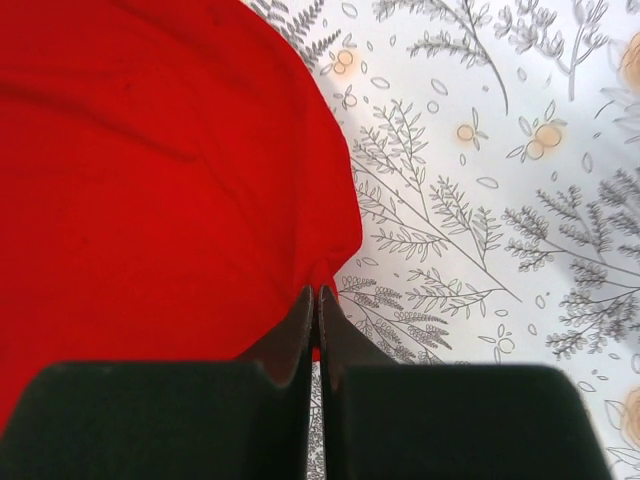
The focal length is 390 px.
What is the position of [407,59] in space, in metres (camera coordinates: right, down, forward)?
(0.048, -0.102, 0.214)

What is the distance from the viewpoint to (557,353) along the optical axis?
206 millimetres

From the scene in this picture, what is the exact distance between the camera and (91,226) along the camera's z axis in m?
0.237

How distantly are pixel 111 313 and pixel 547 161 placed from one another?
0.860 ft

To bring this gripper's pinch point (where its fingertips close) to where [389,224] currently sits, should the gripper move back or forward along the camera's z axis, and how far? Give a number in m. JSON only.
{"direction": "forward", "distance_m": 0.068}

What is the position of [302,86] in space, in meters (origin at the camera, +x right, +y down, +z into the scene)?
(-0.010, -0.084, 0.209)

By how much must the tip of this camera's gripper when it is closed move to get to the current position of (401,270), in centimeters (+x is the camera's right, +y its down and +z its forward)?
(4.6, -0.5, 6.7)

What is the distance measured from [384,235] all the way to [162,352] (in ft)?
0.483

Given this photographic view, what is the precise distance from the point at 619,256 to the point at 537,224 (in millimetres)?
44

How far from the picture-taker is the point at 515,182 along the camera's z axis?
208 mm

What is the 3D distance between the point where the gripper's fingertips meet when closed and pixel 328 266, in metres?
0.038

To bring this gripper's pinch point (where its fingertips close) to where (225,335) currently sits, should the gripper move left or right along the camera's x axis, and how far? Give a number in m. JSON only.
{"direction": "left", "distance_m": 0.054}

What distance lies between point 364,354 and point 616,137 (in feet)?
0.661

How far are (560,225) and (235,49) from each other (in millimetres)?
199

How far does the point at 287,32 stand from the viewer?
0.732 ft

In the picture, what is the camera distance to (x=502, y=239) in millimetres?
209

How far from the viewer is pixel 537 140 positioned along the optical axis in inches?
8.10

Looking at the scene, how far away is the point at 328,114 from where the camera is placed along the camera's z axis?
0.689 feet

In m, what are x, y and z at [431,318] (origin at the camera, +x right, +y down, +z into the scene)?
(0.061, 0.040, 0.214)

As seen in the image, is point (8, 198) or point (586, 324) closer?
point (586, 324)

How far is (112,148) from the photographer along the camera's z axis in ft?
0.768

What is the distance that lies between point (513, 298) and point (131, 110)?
0.788ft

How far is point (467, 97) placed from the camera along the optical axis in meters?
0.210

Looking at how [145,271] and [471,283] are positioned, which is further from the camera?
[145,271]

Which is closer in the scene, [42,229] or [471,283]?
[471,283]
